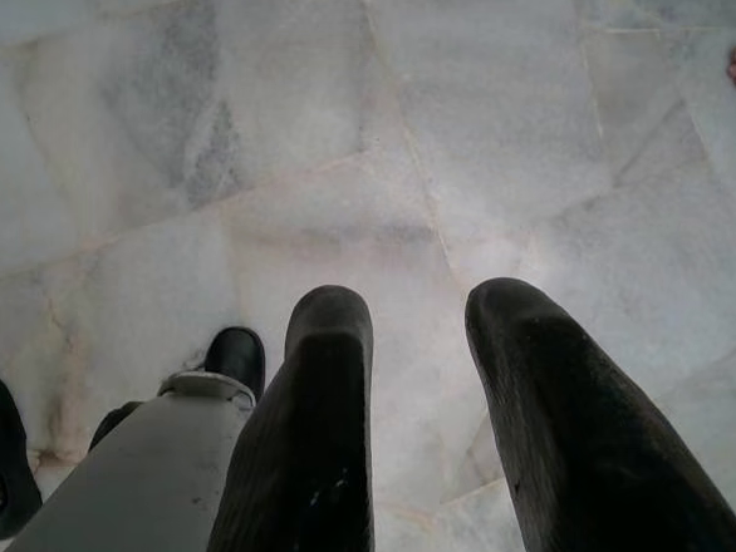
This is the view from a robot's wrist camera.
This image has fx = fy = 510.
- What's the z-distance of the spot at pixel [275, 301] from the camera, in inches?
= 24.6
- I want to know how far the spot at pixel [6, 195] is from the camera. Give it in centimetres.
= 57.8
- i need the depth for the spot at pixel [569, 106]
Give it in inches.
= 26.4
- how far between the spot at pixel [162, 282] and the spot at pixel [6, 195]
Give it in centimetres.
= 19.9
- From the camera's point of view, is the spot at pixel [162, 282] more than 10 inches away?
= Yes
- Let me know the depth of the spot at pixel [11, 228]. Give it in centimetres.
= 58.1
